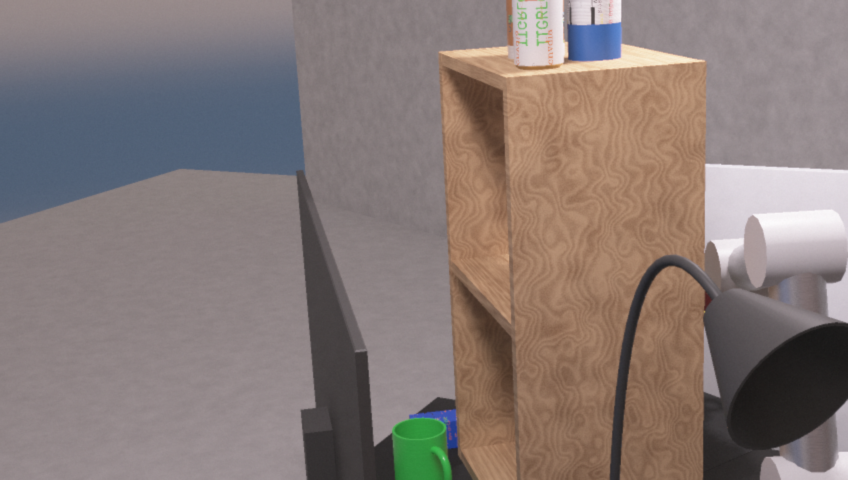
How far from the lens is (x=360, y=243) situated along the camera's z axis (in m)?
5.513

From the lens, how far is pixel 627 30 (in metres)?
4.351

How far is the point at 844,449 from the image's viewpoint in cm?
186.3

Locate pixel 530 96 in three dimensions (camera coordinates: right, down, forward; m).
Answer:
(0.109, -0.147, 1.192)

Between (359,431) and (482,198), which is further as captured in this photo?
(482,198)

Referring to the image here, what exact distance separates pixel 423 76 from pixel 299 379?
6.682 ft

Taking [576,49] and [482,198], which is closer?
[576,49]

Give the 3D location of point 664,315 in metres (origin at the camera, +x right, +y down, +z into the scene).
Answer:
(0.266, 0.084, 1.285)

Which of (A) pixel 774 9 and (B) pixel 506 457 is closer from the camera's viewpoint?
(B) pixel 506 457

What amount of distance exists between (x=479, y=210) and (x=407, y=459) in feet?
1.093

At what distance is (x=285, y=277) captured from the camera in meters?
5.024

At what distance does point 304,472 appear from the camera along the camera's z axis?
10.413 feet

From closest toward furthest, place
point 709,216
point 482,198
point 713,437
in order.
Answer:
point 482,198, point 713,437, point 709,216

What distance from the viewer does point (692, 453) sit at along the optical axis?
1.336 m

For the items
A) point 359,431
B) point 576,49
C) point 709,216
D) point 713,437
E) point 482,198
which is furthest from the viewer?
point 709,216

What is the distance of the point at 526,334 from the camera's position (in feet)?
4.116

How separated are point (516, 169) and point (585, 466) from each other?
1.163 feet

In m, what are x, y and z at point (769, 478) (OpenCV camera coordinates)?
(0.363, 0.251, 1.222)

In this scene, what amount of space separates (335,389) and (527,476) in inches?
16.14

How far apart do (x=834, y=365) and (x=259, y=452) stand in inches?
103.81

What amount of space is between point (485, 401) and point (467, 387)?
0.034 metres

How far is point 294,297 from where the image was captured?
4.735 metres

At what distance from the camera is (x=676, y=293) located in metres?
1.282
